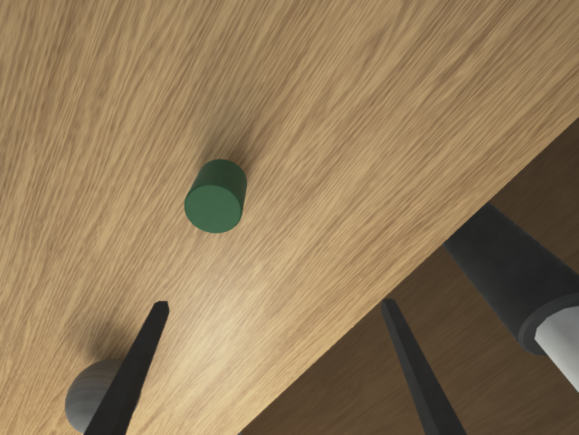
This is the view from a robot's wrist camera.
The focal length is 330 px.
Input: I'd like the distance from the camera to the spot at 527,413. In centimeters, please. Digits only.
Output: 44.6
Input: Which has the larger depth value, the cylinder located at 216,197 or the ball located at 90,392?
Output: ball
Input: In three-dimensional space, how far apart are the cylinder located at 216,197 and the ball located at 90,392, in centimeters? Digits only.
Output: 23.7
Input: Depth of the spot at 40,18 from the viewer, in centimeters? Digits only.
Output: 19.5
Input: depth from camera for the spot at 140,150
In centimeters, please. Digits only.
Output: 23.8
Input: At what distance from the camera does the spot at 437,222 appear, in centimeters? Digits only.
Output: 27.9
